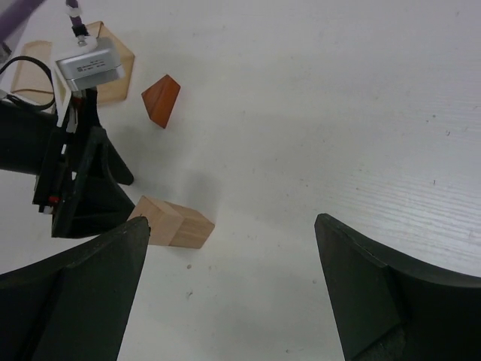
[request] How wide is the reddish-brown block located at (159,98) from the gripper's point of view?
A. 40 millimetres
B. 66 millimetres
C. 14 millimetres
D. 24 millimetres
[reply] A
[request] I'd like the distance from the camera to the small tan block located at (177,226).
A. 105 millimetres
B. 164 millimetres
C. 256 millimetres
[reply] C
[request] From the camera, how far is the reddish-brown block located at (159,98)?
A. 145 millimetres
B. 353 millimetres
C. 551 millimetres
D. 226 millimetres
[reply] B
